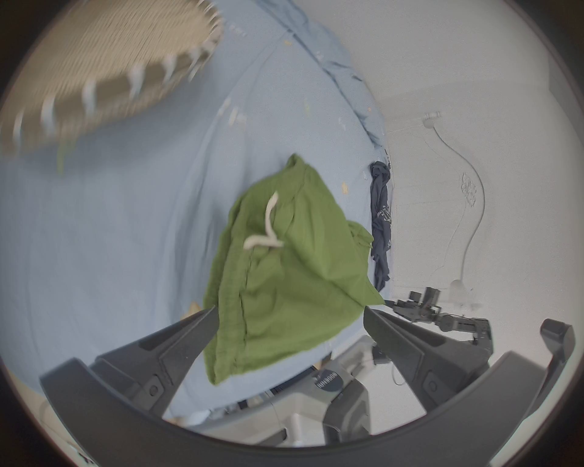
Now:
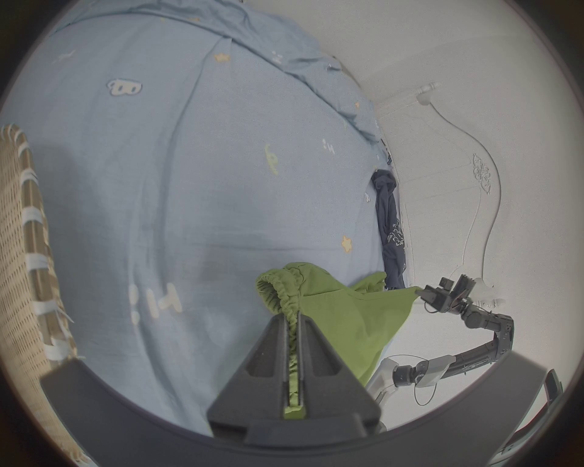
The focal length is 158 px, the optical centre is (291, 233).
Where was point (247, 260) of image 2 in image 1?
[286, 140]
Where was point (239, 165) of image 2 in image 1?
[291, 98]
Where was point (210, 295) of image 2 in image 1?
[262, 139]
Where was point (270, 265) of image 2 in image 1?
[297, 153]
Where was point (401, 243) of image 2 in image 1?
[389, 220]
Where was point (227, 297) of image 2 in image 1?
[270, 148]
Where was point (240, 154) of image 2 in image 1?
[292, 94]
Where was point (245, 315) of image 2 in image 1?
[277, 167]
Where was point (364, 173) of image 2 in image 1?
[365, 157]
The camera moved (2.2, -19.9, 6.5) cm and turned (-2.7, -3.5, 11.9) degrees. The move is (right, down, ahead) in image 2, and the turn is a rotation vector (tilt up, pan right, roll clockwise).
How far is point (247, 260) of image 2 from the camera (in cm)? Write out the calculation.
Same point in image 1: (286, 140)
Lens distortion: too large to triangulate
Depth: about 17.5 cm
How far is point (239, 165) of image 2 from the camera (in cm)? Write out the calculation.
Same point in image 1: (291, 98)
Lens distortion: too large to triangulate
Depth: about 18.5 cm
